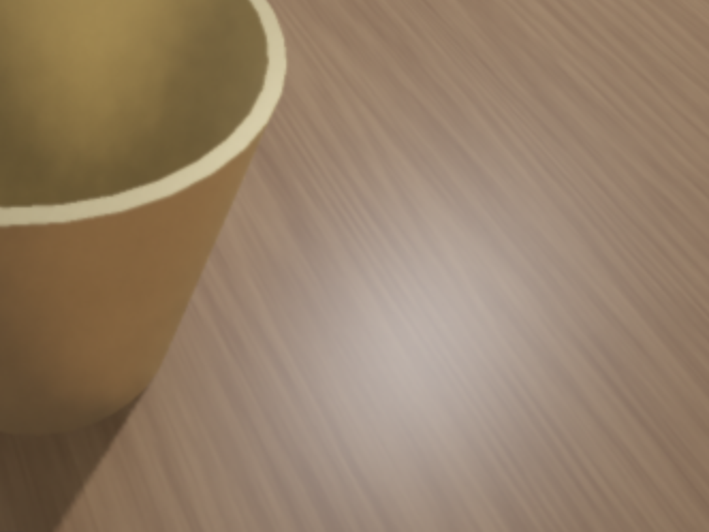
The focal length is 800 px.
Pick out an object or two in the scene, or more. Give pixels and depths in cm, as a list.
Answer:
- cup [9,110]: 17.8 cm

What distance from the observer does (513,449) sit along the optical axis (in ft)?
0.666

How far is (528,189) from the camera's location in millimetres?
266

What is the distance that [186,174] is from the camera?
0.373ft

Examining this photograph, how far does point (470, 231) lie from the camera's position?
0.809 feet

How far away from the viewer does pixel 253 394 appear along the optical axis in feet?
0.635

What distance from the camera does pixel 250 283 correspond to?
0.702ft

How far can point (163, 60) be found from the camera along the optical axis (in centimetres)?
16.9
